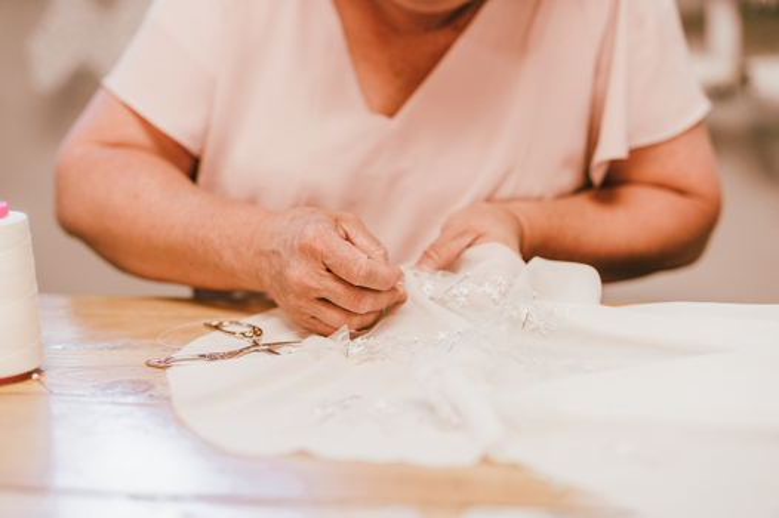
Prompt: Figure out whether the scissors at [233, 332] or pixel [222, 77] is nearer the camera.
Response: the scissors at [233, 332]

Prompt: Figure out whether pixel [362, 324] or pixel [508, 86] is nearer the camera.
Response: pixel [362, 324]

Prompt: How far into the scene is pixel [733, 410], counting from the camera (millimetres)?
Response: 635 millimeters

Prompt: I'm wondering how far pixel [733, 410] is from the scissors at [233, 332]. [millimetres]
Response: 330 millimeters

